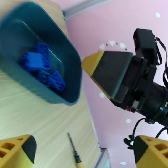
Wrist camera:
What distance lies between the teal tray at (66, 91) and the tips of the gripper (m)? Answer: 0.225m.
